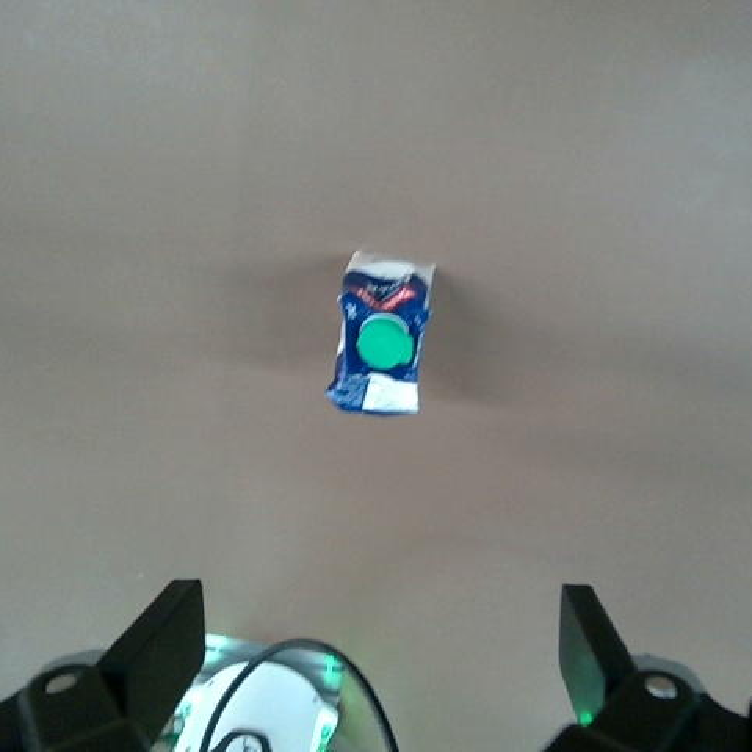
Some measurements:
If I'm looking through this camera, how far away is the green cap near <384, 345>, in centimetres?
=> 38.5 cm
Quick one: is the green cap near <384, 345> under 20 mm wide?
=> no
